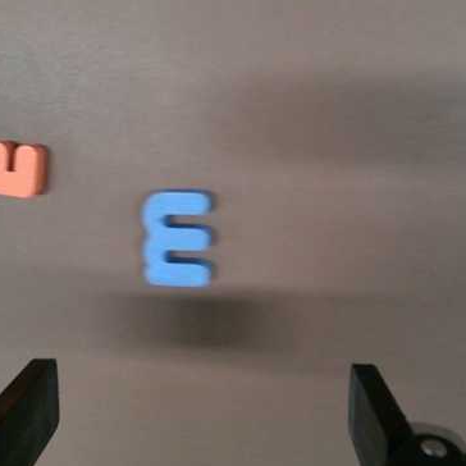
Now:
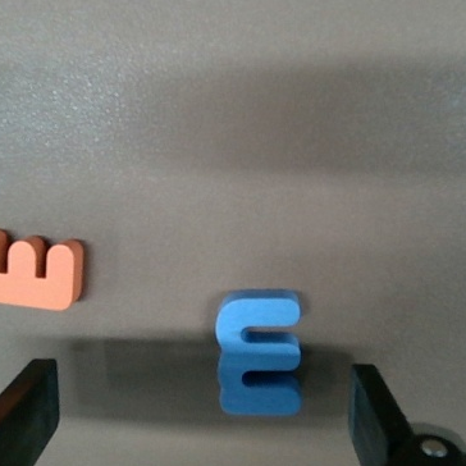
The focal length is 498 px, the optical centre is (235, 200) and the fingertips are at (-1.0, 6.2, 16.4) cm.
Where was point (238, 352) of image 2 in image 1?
[159, 235]
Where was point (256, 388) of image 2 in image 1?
[172, 264]
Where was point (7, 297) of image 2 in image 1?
out of view
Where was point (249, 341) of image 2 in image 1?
[168, 226]
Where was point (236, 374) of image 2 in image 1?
[157, 252]
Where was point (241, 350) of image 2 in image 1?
[161, 232]
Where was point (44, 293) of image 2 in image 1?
[12, 184]
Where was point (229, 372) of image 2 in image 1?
[152, 251]
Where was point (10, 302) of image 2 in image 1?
out of view
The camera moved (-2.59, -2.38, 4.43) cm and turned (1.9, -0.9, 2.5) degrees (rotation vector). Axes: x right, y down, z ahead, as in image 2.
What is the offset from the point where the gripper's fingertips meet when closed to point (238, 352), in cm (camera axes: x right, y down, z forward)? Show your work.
Match in image 1: (159, 235)
Lens distortion: small
Corrected for the turn = (159, 235) rotated by (-1.9, 0.9, -2.5) degrees = (169, 255)
Parallax in y = 255 - 352 = -97 px
Pixels from centre = 255 - 200 = 55 px
Depth = (focal length × move down - pixels from centre × move ahead) / parallax = (498 × (-2.38) - 55 × 4.43) / (-97) = (-1185.24 - 243.65) / (-97) = -1428.89 / (-97) = 14.7 cm
Right of the camera = (x - centre x) × depth / focal length = (238 - 235) × 14.7 / 498 = 0.1 cm
Down from the camera = (y - centre y) × depth / focal length = (352 - 200) × 14.7 / 498 = 4.5 cm
Offset = (right, down, depth) - fingertips = (0.1, 4.5, 14.7) - (-1.0, 6.2, 16.4) = (1.1, -1.7, -1.7) cm
Would the fingertips close on that exact spot? no
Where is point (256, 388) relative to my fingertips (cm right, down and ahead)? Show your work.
Match in image 1: (172, 264)
Lens distortion: small
Corrected for the turn = (172, 264) rotated by (-1.9, 0.9, -2.5) degrees = (183, 283)
Parallax in y = 283 - 388 = -105 px
Pixels from centre = 283 - 200 = 83 px
Depth = (focal length × move down - pixels from centre × move ahead) / parallax = (498 × (-2.38) - 83 × 4.43) / (-105) = (-1185.24 - 367.69) / (-105) = -1552.93 / (-105) = 14.8 cm
Right of the camera = (x - centre x) × depth / focal length = (256 - 235) × 14.8 / 498 = 0.6 cm
Down from the camera = (y - centre y) × depth / focal length = (388 - 200) × 14.8 / 498 = 5.6 cm
Offset = (right, down, depth) - fingertips = (0.6, 5.6, 14.8) - (-1.0, 6.2, 16.4) = (1.6, -0.6, -1.6) cm
Would the fingertips close on that exact spot? yes
